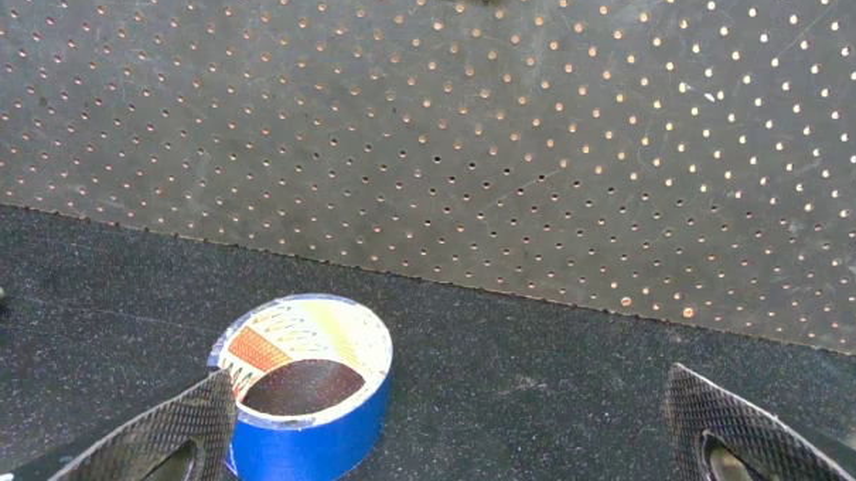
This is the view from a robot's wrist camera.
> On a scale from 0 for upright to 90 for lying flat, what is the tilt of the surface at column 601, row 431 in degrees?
Approx. 90 deg
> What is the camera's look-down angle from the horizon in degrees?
Approx. 32 deg
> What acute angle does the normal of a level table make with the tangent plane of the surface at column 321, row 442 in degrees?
Approx. 1 deg
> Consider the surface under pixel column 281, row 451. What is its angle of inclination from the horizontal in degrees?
Approx. 89 deg
